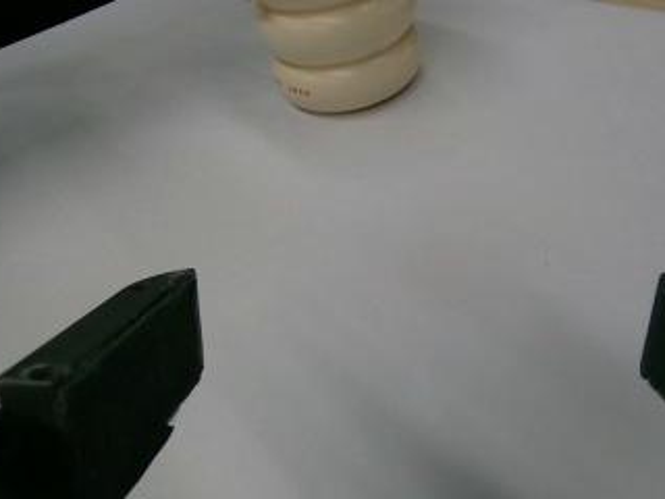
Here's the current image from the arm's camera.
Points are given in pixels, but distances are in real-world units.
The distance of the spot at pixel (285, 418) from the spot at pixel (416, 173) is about 141 mm.
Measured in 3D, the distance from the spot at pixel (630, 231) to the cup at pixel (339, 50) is 180 mm.
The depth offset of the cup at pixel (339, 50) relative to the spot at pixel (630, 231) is 74 mm.
